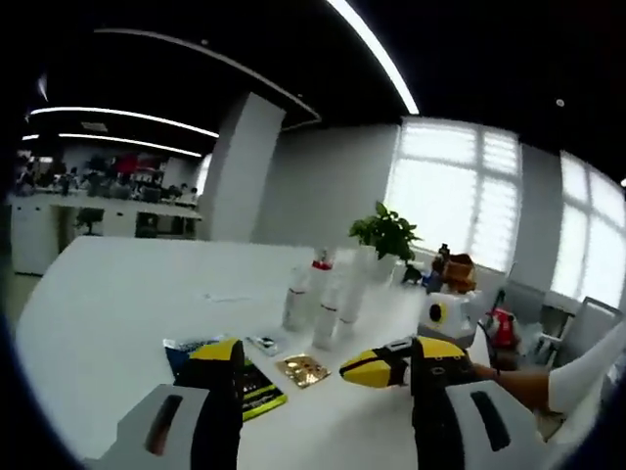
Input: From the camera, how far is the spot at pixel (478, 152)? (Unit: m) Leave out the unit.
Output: 1.83
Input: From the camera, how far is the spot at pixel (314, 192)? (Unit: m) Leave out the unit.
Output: 3.08
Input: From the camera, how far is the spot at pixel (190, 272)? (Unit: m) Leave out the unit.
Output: 0.30
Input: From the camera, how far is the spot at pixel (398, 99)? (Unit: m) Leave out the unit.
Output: 2.17
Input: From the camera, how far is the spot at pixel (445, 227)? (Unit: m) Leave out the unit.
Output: 2.10
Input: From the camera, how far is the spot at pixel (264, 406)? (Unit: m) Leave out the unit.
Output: 0.13
